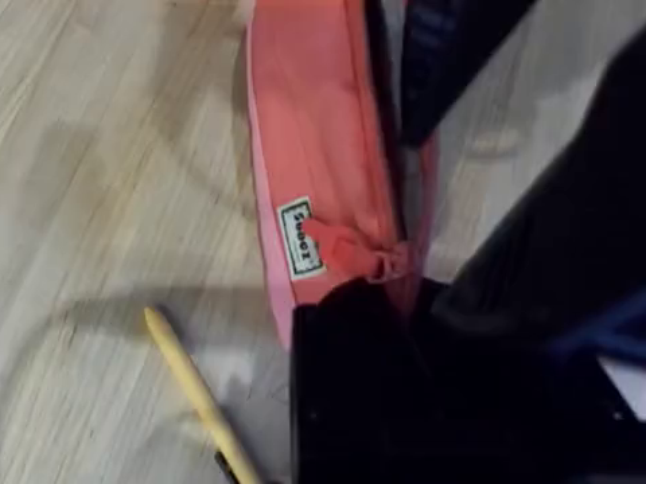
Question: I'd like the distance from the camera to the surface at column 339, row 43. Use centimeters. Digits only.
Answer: 19.9

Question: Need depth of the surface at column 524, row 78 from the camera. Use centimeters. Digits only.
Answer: 32.6

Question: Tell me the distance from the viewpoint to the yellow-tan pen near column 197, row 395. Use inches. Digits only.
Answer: 9.6

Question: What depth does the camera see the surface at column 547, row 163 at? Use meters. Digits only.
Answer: 0.315

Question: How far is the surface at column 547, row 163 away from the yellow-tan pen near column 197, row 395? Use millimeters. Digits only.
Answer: 248

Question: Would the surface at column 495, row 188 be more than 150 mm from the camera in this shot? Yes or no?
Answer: Yes

